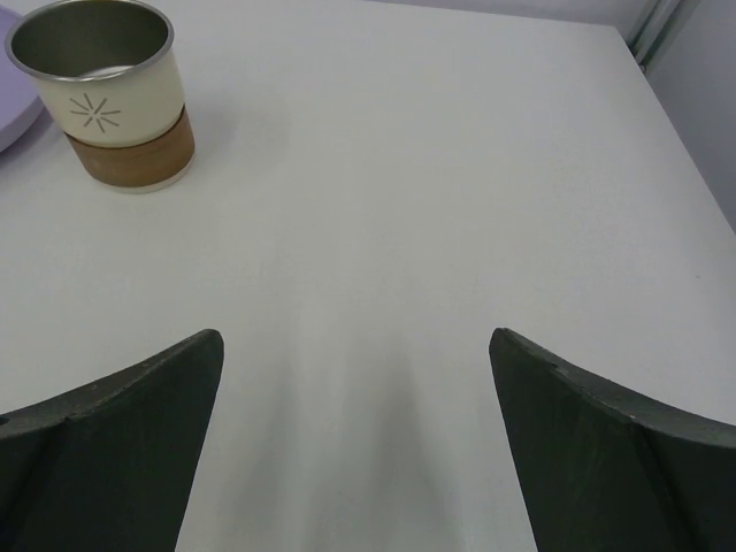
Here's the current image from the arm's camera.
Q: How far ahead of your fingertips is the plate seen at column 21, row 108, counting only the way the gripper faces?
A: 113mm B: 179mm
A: B: 179mm
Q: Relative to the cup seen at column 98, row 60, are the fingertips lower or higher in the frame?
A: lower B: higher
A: A: lower
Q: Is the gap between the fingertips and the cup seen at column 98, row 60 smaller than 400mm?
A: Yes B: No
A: A: Yes
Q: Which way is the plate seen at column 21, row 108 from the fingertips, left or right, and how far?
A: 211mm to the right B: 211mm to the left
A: B: 211mm to the left
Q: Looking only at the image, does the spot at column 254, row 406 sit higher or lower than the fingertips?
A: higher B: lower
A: B: lower
